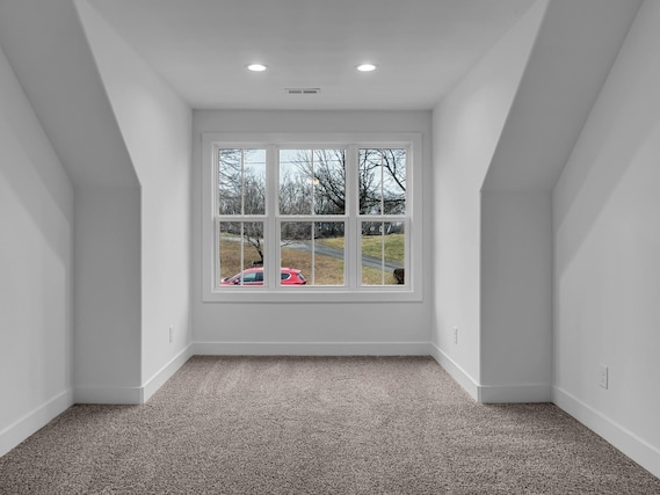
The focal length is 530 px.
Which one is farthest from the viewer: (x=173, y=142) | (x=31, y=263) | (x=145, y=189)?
(x=173, y=142)

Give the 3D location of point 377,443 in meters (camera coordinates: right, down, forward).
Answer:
(0.26, 1.09, 2.96)

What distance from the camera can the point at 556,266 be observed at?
12.0 feet

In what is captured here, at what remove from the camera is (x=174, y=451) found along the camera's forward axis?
2823 millimetres

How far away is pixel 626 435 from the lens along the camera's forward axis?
281 cm

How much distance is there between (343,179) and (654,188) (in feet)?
10.3

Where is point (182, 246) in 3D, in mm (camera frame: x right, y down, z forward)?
(-1351, -11, 4823)

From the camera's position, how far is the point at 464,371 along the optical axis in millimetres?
4118

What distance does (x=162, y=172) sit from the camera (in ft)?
13.6

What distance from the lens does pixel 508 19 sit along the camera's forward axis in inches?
122

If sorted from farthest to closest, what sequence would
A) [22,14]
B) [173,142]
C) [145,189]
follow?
1. [173,142]
2. [145,189]
3. [22,14]

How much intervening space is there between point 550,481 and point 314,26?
9.01ft

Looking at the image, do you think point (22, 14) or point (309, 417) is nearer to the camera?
point (22, 14)

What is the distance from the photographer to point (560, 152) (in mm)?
3406

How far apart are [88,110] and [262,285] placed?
8.58 ft

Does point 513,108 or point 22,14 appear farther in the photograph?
point 513,108

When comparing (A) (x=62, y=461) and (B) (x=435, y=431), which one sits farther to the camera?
(B) (x=435, y=431)

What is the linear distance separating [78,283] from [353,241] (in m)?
2.63

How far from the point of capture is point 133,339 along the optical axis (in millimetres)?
3619

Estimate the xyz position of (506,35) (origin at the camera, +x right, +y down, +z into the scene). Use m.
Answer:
(1.09, -1.31, 3.29)

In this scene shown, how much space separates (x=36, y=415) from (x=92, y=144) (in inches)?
65.7

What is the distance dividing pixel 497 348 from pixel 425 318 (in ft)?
4.93

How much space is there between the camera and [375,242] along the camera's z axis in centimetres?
537
